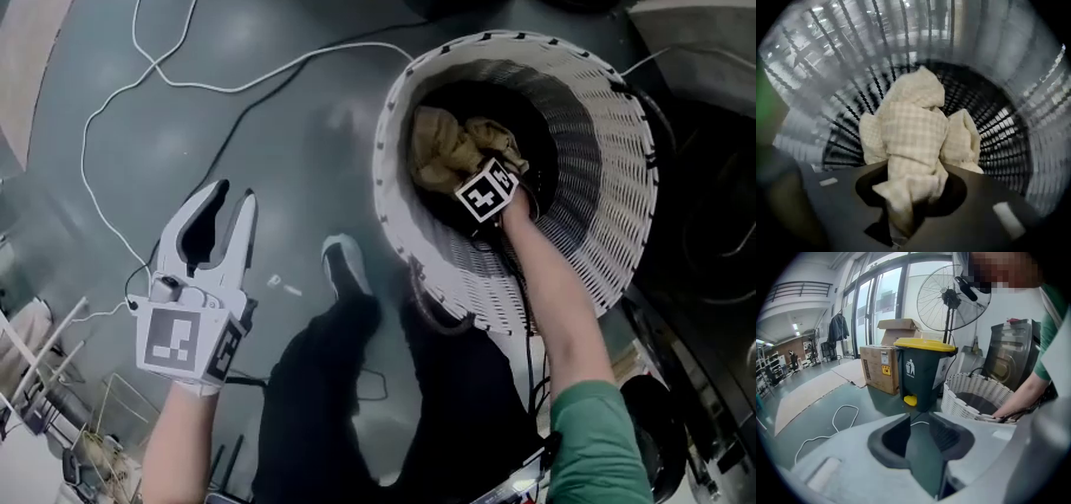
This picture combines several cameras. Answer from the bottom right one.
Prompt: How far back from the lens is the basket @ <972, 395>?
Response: 423mm

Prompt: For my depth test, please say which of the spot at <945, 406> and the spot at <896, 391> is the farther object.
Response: the spot at <896, 391>

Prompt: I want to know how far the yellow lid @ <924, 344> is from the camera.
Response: 348mm

